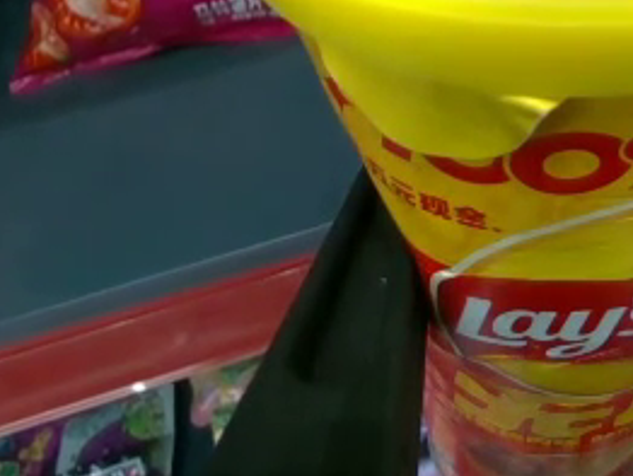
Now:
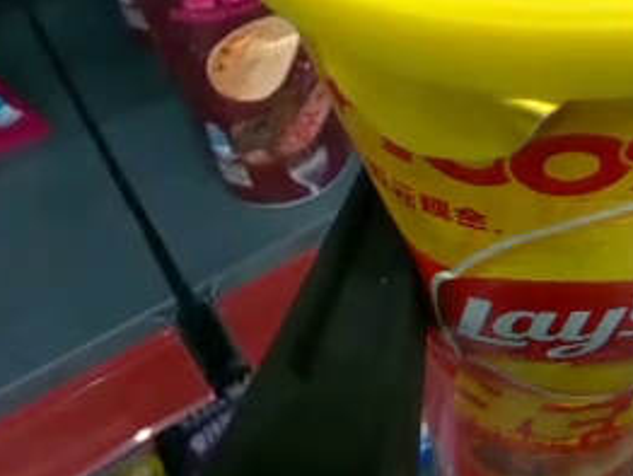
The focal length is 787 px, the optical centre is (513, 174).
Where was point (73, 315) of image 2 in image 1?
[317, 196]
